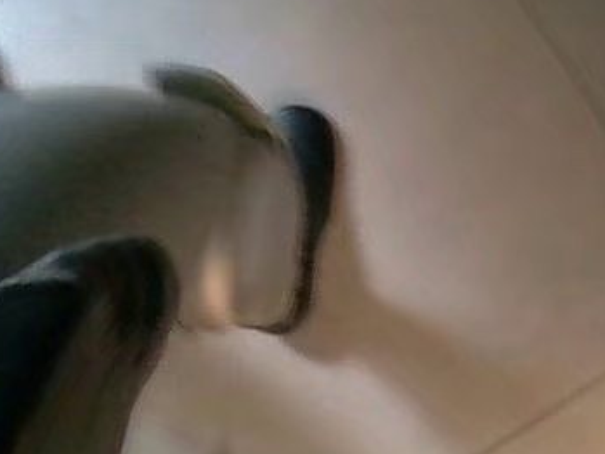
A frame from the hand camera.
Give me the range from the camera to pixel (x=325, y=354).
~66.2 cm
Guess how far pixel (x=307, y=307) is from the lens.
~66.5 cm
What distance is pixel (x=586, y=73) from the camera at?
~57.9 cm
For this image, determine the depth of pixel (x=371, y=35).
~58.9 cm
